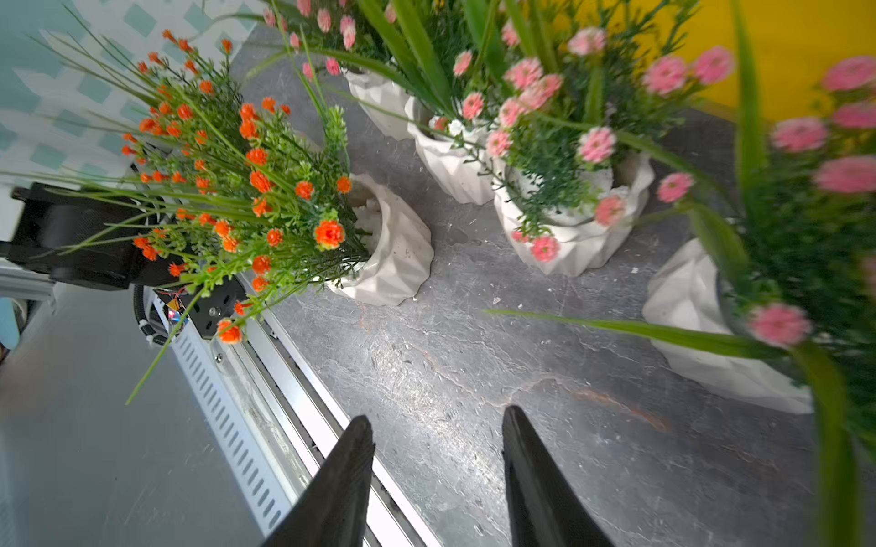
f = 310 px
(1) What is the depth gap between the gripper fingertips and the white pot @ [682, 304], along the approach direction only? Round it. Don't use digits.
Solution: seven centimetres
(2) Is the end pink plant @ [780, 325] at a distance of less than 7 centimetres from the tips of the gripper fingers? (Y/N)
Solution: N
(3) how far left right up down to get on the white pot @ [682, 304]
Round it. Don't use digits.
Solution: right thirteen centimetres, up zero centimetres
